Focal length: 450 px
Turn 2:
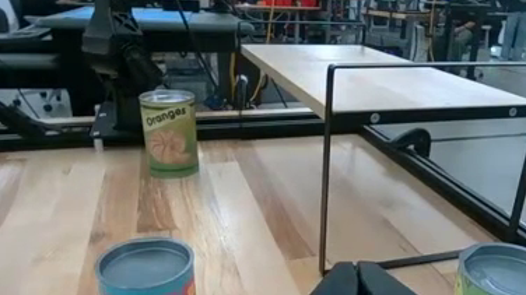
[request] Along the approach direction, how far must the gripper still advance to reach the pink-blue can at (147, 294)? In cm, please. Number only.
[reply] 15.3
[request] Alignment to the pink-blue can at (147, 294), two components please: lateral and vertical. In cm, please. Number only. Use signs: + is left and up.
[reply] 11.7, -10.0
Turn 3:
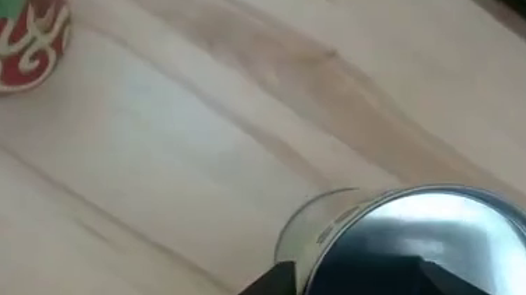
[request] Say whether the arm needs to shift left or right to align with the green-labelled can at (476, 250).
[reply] right
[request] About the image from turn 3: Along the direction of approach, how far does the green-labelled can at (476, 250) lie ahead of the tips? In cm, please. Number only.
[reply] 0.6
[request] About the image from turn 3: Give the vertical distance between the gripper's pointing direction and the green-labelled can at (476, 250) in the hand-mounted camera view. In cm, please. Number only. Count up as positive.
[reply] 0.5
